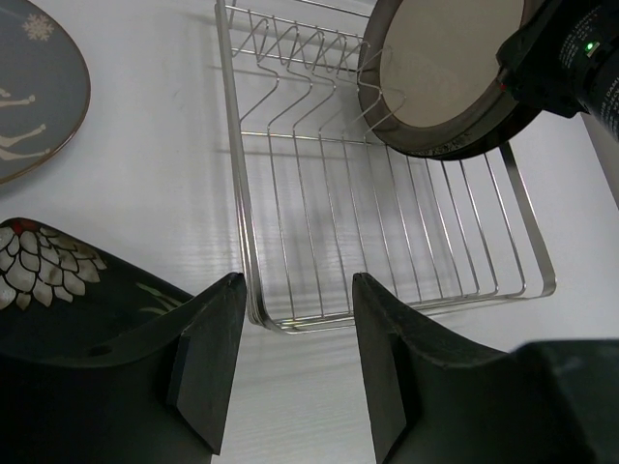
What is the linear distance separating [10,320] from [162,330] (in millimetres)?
262

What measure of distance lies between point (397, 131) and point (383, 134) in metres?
0.021

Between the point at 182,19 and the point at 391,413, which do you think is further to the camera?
the point at 182,19

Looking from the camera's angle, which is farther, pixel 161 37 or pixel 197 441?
pixel 161 37

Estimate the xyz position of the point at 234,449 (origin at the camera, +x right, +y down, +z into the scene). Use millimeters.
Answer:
(-64, 174, 309)

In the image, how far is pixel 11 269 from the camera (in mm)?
276

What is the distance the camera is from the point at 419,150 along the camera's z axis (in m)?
0.378

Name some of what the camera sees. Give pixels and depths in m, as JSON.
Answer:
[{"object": "table", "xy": [294, 282], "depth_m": 0.376}, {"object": "black square plate", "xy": [59, 280], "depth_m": 0.288}]

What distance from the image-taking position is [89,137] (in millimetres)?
344

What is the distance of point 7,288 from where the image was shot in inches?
10.78

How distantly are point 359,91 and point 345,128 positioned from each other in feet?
0.162

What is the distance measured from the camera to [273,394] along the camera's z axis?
33.5cm

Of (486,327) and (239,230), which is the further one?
(486,327)

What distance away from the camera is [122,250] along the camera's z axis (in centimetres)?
32.4

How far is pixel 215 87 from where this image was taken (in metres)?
0.416

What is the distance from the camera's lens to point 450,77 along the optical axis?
14.24 inches

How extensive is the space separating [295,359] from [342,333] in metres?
0.056

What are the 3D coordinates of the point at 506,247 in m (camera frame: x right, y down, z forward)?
(0.266, 0.014, 0.515)
